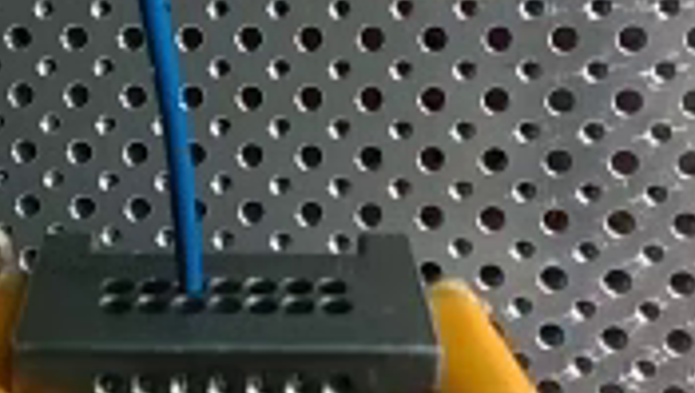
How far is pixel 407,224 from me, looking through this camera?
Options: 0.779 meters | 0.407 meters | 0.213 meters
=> 0.407 meters
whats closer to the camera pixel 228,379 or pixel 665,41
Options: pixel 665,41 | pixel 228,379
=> pixel 228,379
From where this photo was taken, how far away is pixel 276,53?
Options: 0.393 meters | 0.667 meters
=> 0.393 meters
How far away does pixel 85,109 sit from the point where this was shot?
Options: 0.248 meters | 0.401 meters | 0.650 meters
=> 0.401 meters
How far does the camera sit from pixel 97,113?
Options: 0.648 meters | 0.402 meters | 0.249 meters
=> 0.402 meters
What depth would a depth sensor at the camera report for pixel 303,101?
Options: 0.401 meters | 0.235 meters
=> 0.401 meters
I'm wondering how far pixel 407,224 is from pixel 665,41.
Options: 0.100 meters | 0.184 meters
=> 0.100 meters
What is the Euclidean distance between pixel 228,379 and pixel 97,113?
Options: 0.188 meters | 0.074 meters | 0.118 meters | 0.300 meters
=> 0.300 meters
